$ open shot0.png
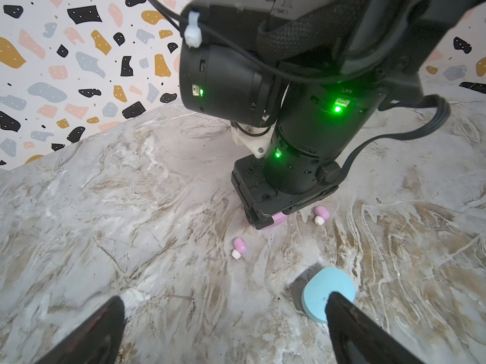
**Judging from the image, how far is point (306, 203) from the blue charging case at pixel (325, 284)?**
86 millimeters

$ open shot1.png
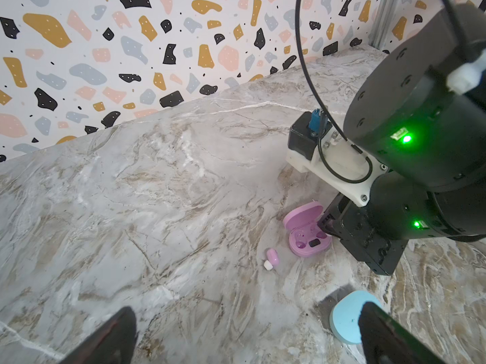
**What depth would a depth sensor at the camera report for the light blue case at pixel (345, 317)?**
238 millimeters

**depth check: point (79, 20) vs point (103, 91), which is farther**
point (103, 91)

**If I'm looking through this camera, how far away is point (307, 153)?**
218 millimeters

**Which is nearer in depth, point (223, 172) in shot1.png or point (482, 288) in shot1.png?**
point (482, 288) in shot1.png

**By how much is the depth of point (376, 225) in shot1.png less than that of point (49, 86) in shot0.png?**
204 millimeters

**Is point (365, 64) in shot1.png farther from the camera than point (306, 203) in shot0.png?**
yes

